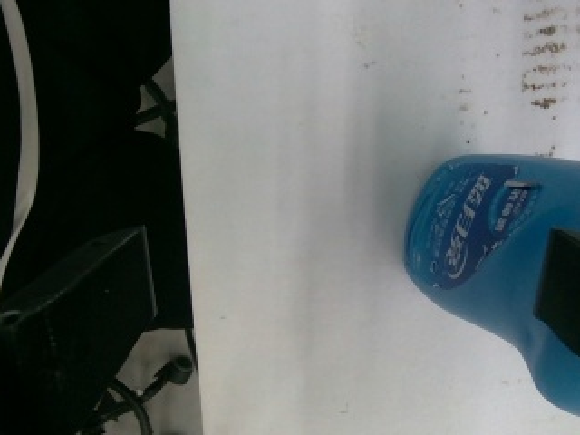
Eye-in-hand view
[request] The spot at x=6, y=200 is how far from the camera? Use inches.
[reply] 12.3 inches.
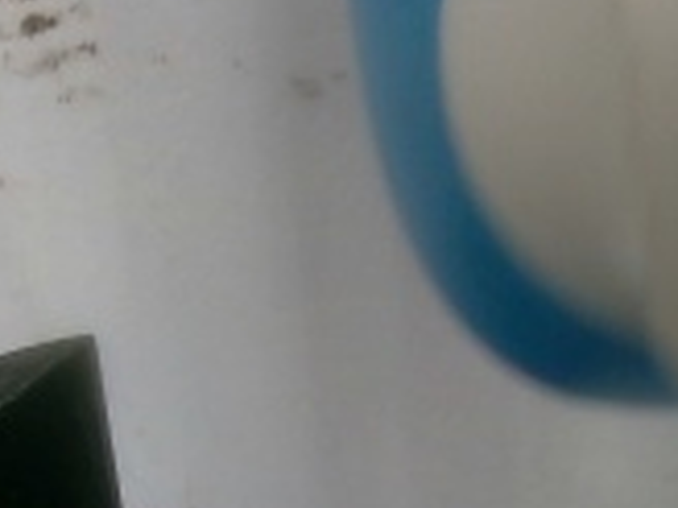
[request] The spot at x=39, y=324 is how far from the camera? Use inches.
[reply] 11.8 inches.
